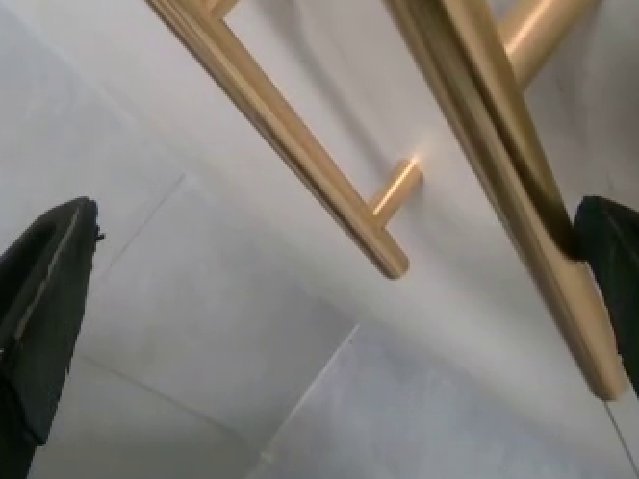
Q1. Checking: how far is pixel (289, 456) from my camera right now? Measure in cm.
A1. It's roughly 83.0cm from the lens.

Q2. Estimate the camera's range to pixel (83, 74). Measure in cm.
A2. The camera is 45.9cm from pixel (83, 74).

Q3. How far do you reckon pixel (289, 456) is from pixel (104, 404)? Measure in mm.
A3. Just about 277mm.

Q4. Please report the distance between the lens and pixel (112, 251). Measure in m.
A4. About 0.587m.

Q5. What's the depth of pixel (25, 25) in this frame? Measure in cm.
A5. 42.5cm from the camera.

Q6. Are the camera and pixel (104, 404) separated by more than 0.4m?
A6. yes

